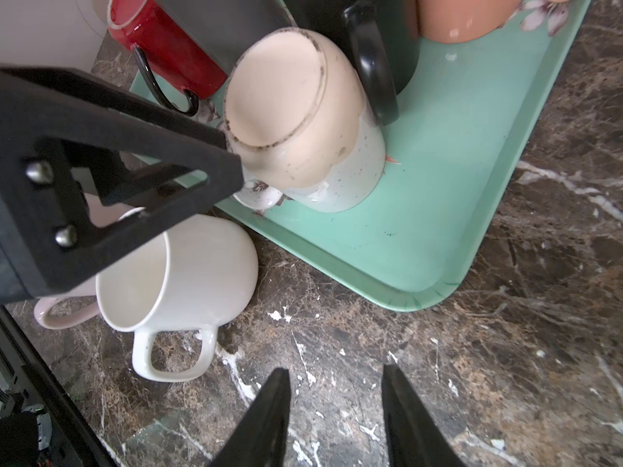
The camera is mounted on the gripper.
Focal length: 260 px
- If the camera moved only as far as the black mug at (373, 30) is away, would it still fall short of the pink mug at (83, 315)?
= yes
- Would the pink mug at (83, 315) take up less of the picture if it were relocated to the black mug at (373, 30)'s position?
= no
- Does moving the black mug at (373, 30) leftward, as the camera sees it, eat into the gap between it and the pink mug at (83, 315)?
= yes
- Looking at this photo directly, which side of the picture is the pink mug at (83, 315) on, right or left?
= left
